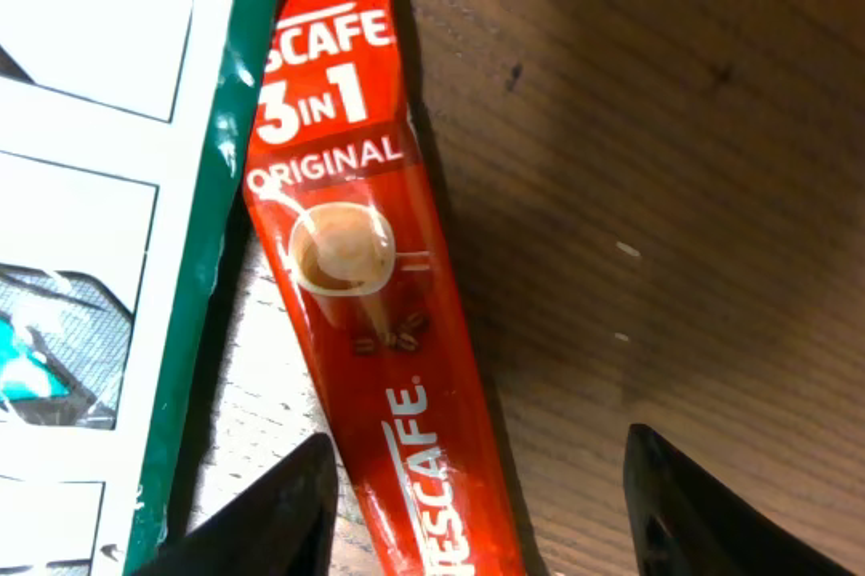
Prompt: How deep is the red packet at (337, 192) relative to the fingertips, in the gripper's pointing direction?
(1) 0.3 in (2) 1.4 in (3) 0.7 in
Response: 1

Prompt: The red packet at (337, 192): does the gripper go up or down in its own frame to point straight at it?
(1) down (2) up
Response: 2

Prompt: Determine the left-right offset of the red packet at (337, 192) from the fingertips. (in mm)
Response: 20 mm left

